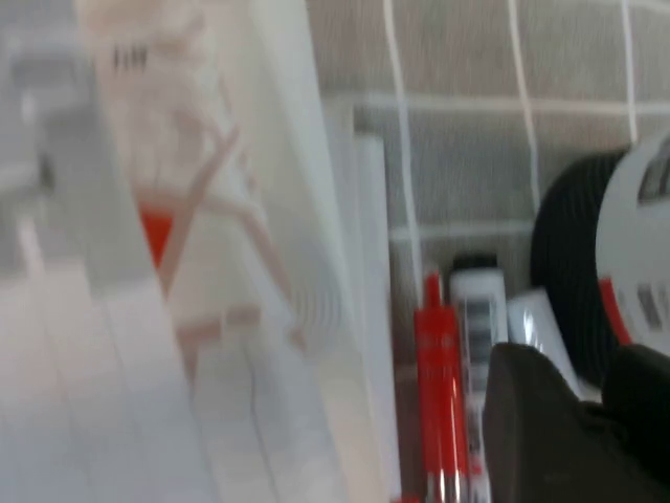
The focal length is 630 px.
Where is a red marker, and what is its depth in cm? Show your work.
Location: (436, 327)
Opposite edges: (420, 389), (461, 386)
Apparent span = √((461 − 420)² + (389 − 386)²) = 41 px
Actual span ≈ 1.1 cm
Depth = focal length × actual span / apparent span = 630 × 1.1 / 41 = 16.9 cm
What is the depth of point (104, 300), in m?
0.104
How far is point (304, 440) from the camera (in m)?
0.131
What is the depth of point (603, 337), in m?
0.185
